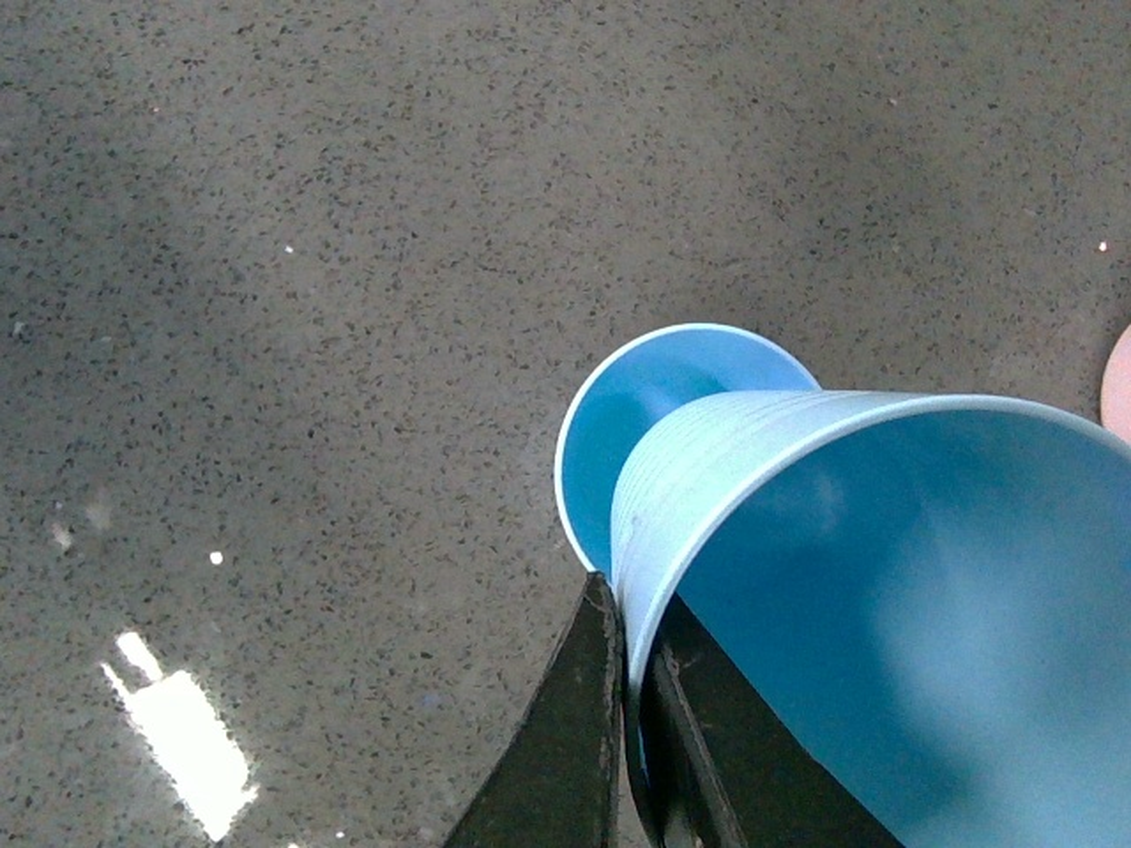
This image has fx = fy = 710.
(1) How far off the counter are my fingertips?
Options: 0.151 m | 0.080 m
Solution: 0.151 m
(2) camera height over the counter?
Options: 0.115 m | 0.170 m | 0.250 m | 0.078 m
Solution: 0.250 m
